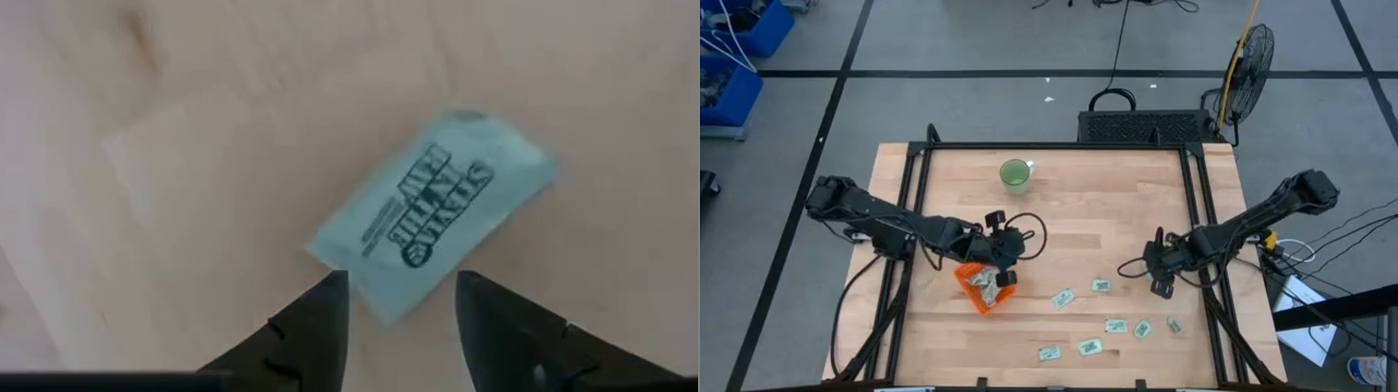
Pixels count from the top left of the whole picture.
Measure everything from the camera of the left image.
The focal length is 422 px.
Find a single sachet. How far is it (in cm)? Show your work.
Position in the image: (435, 213)
Edges: (389, 160), (471, 250)
Span in pixels = √((471 - 389)² + (250 - 160)²) = 122 px
True span ≈ 3.4 cm
Depth = focal length · true span / span in pixels = 422 · 3.4 / 122 = 11.8 cm
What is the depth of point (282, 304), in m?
0.129
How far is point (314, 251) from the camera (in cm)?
12.4
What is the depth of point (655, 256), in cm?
11.2
